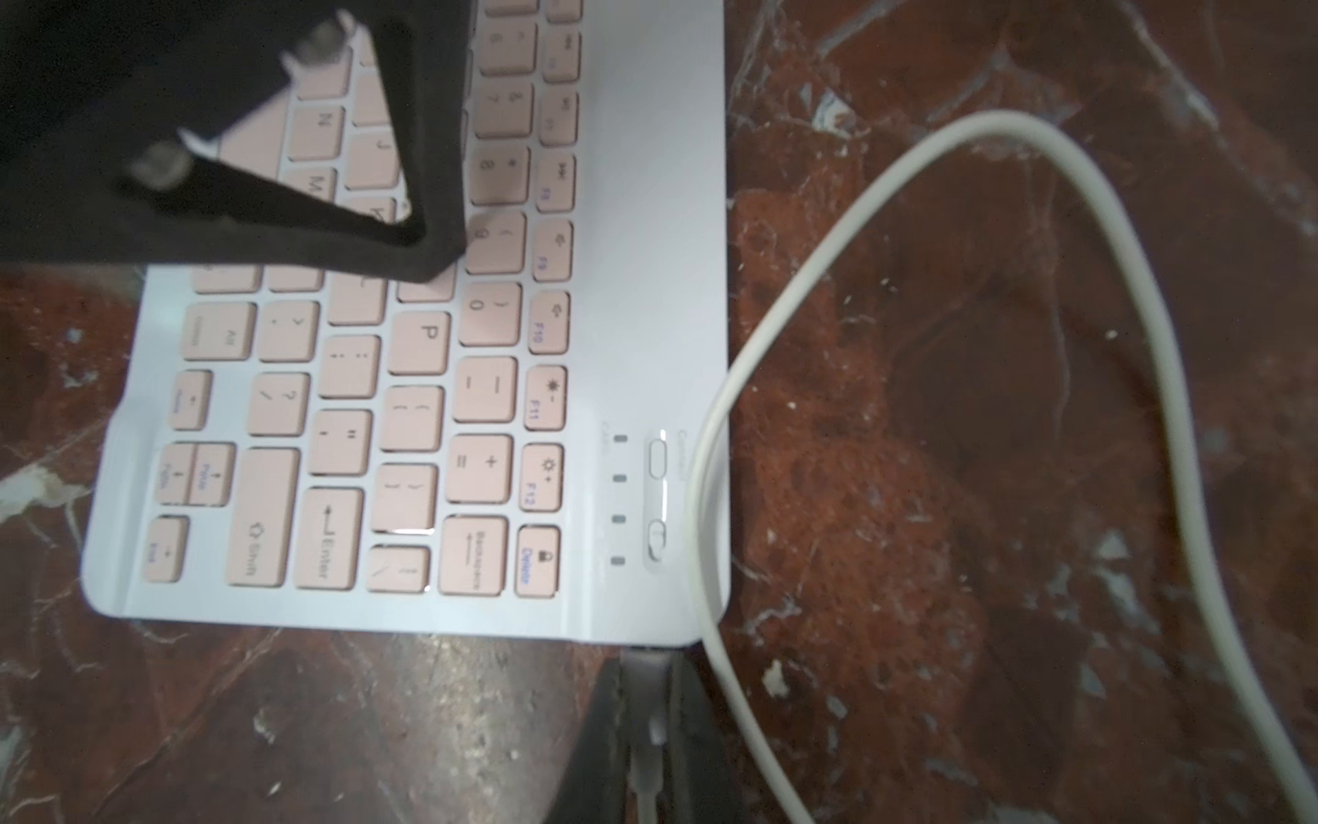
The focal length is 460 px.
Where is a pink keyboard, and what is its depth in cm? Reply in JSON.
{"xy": [400, 473], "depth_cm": 10.5}
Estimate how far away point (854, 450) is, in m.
0.101
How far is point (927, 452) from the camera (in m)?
0.100
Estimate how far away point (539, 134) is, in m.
0.115
